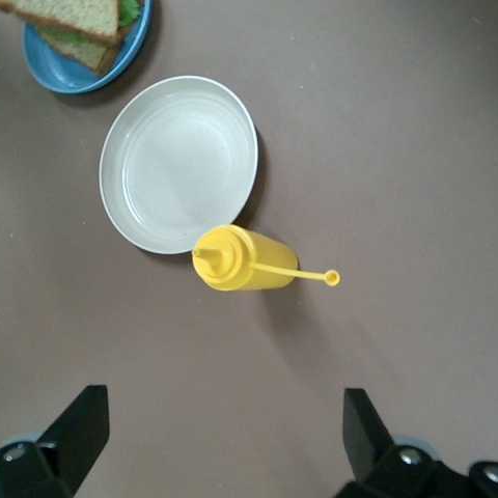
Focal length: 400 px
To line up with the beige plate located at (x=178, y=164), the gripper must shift left.
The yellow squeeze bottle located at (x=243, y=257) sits 4.8 in from the gripper's fingertips.
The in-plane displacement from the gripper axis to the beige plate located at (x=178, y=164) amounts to 2.9 in left and 4.9 in up.
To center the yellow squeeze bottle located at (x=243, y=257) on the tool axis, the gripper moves 0.1 in right and 1.7 in up.
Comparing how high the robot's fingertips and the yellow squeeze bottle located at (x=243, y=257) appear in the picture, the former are lower.
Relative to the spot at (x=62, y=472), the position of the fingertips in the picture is higher.
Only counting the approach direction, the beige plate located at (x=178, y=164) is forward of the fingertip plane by 12.3 in.
